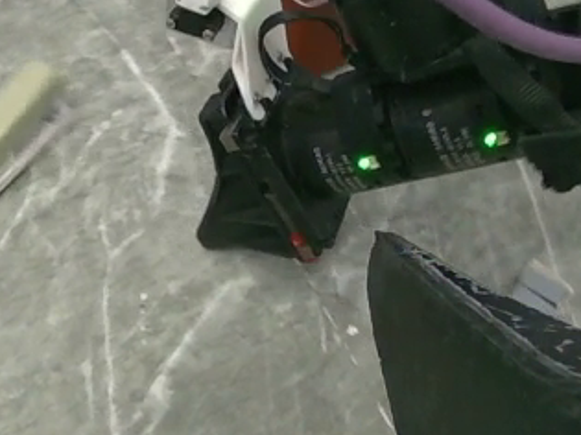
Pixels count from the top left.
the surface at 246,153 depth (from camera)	36 centimetres.
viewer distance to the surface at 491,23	24 centimetres.
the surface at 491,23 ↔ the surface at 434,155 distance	10 centimetres.
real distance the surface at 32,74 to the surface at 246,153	22 centimetres.
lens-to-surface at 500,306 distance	11 centimetres.
